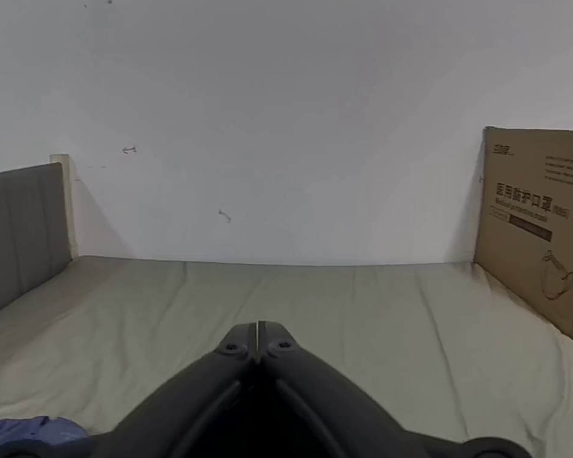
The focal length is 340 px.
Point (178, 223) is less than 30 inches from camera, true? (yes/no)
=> No.
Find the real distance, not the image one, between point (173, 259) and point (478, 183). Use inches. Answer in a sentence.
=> I'd say 44.7 inches.
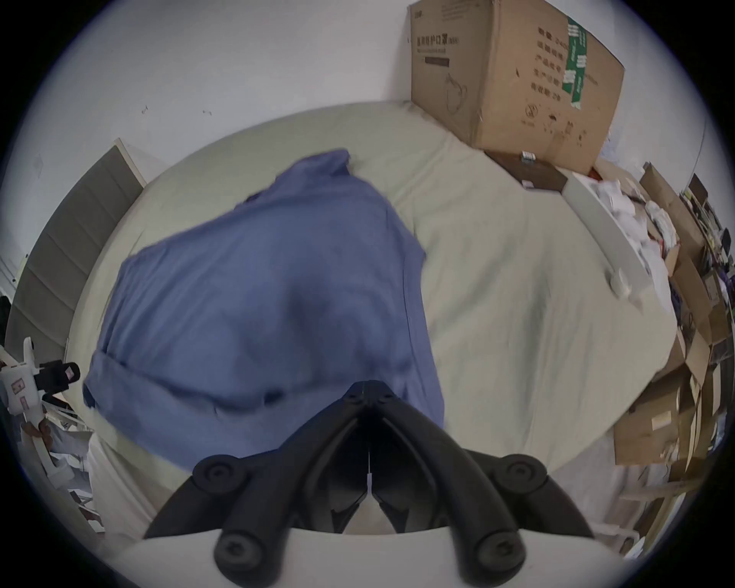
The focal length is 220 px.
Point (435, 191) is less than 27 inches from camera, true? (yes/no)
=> Yes.
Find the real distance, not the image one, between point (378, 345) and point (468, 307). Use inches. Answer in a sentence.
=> I'd say 4.2 inches.
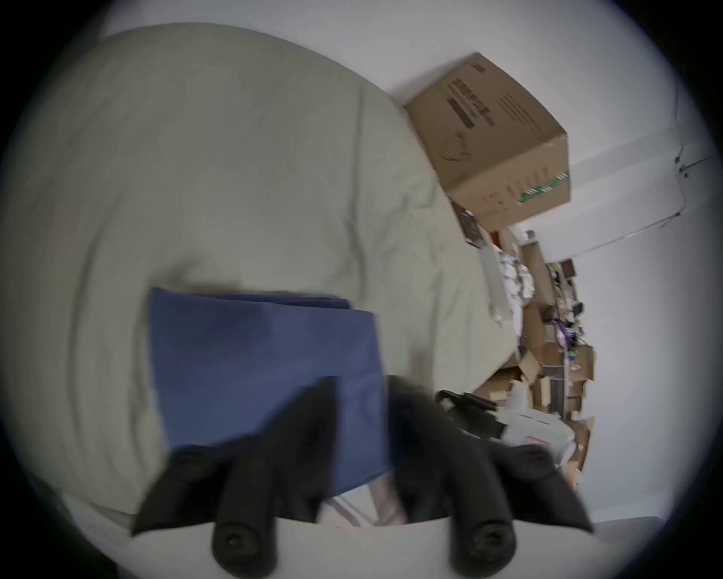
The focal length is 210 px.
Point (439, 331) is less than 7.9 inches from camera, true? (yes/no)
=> No.
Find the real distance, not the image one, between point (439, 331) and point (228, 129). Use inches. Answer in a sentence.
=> I'd say 19.4 inches.
